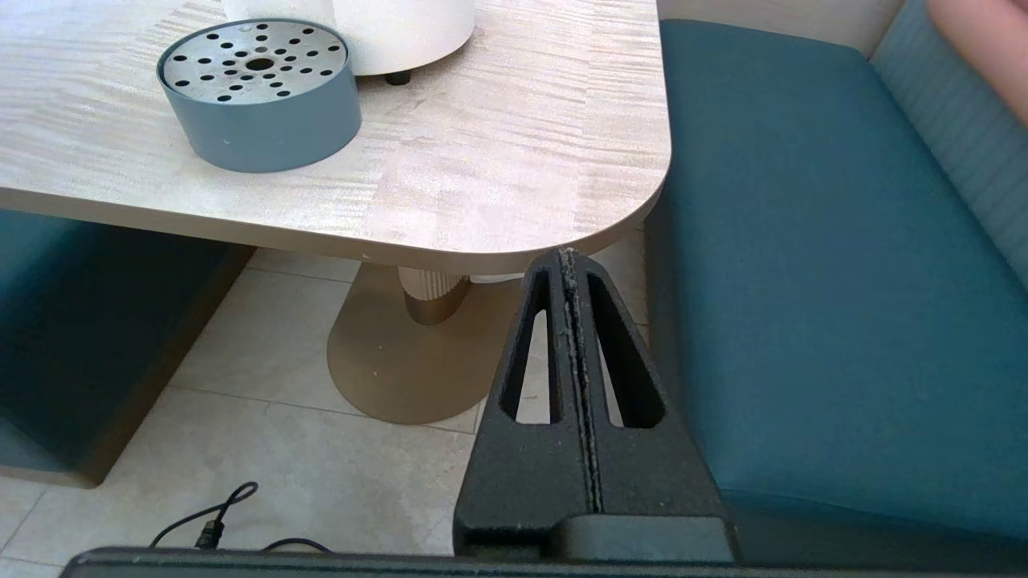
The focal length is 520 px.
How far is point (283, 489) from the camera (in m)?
0.841
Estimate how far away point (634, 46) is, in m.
0.557
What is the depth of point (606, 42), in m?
0.560
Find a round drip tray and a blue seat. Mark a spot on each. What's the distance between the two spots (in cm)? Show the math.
Round drip tray: pixel (254, 75), depth ≈ 35.1 cm
Blue seat: pixel (112, 290), depth ≈ 81.2 cm
Difference across the image ≈ 48.4 cm
Depth difference = 81.2 - 35.1 = 46.1 cm
Distance = √(difference across the image² + depth difference²) = √(48.4² + 46.1²) = 66.8 cm
